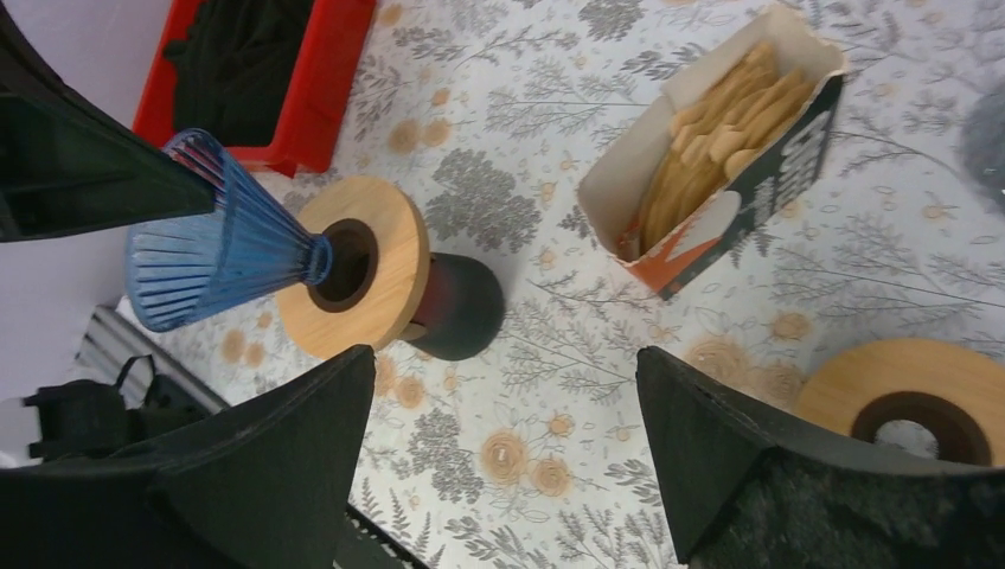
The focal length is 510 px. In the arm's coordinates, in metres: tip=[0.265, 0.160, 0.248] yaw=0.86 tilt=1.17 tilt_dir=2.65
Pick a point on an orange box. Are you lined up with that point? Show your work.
Orange box: pixel (780, 174)
Where the gripper would land if lowered straight down: (665, 390)
Offset right in the image ≈ 0.086 m
Offset up in the image ≈ 0.112 m
Image right, in the arm's axes = (cos(yaw), sin(yaw)) = (cos(0.86), sin(0.86)) = (0.652, 0.758)
Image up, in the arm's axes = (-sin(yaw), cos(yaw)) = (-0.758, 0.652)
Move = offset right × image right + offset up × image up = 0.086 × (0.652, 0.758) + 0.112 × (-0.758, 0.652) = (-0.029, 0.138) m
Goal = tip + move = (0.265, 0.160) + (-0.029, 0.138) = (0.236, 0.298) m
Length of the move = √((-0.029)² + 0.138²) = 0.141 m
Lined up (within 0.02 m)? 0.141 ≥ 0.02, so no
